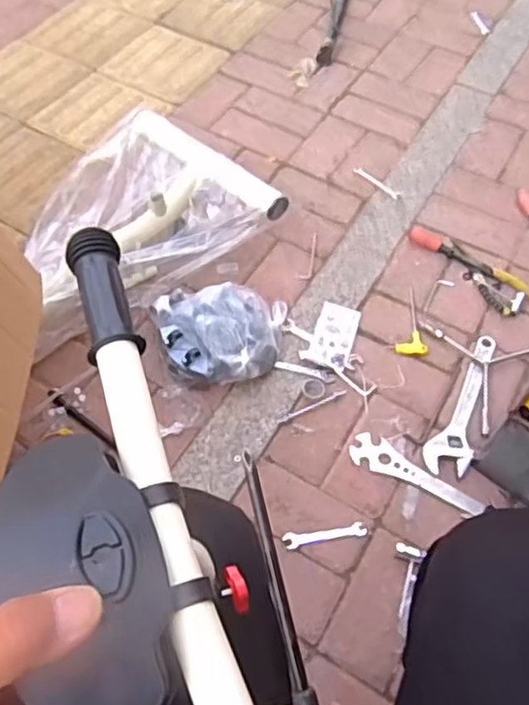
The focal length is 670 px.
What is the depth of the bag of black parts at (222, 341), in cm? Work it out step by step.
Opposite edges: (154, 324), (279, 325)
True size across the view ≈ 21.0 cm
Size in pixels = √((279 − 154)² + (325 − 324)²) = 125 px
Distance = focal length × true size ÷ size in pixels = 670 × 21.0 ÷ 125 = 112.6 cm
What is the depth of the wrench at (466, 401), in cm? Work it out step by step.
Opposite edges: (496, 341), (431, 473)
True size across the view ≈ 24.3 cm
Size in pixels = √((496 − 431)² + (473 − 341)²) = 147 px
Distance = focal length × true size ÷ size in pixels = 670 × 24.3 ÷ 147 = 110.8 cm
